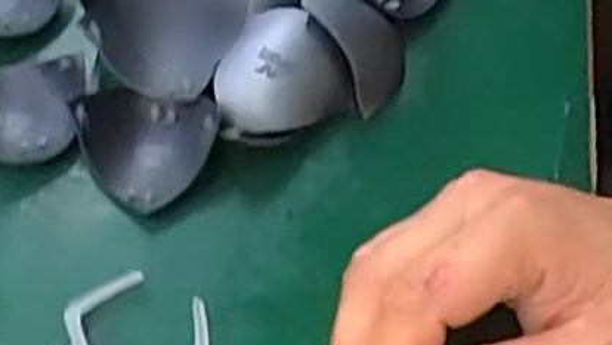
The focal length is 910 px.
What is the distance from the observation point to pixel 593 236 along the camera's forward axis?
0.30 metres

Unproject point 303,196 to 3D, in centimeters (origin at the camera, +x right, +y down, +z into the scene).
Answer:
(-0.2, 1.0, 39.3)

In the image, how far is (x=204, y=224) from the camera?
38.1cm

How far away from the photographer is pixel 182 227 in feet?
1.24

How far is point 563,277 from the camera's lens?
29.6 centimetres

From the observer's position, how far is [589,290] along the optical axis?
0.30 metres

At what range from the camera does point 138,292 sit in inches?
14.26

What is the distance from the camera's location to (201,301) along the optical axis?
14.34 inches

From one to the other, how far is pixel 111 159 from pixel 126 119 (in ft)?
0.07

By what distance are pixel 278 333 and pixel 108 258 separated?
0.08 m

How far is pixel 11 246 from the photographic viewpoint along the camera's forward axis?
375mm

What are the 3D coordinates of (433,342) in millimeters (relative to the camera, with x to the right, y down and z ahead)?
(39, 53, 285)

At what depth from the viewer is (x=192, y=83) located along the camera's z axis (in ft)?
1.30

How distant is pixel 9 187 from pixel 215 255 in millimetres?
93

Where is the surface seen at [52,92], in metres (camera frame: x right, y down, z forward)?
(-0.110, -0.035, 0.389)

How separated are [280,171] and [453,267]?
0.12 metres
